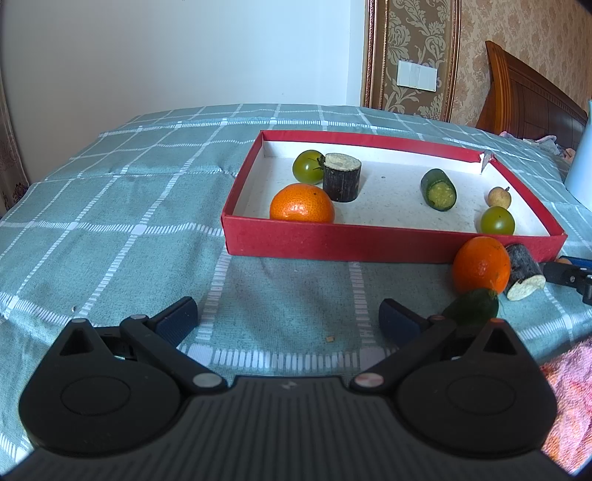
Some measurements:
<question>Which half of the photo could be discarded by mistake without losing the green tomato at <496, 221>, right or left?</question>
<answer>left</answer>
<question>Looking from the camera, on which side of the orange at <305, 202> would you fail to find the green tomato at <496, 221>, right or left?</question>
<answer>left</answer>
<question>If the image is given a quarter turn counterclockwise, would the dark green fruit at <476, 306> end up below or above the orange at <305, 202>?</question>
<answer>above</answer>
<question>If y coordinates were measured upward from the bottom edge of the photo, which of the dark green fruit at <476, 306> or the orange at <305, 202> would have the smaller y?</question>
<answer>the dark green fruit</answer>
